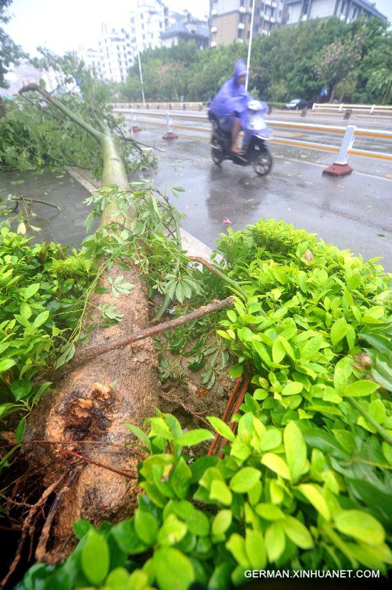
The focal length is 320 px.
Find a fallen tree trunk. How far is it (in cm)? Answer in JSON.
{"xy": [96, 393], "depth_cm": 131.1}
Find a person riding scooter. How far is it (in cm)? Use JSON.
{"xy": [232, 103], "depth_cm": 431.7}
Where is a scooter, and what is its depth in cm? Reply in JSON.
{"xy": [250, 141], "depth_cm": 439.0}
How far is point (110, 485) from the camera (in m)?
1.189
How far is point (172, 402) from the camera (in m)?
1.617
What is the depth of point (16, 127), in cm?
490.2
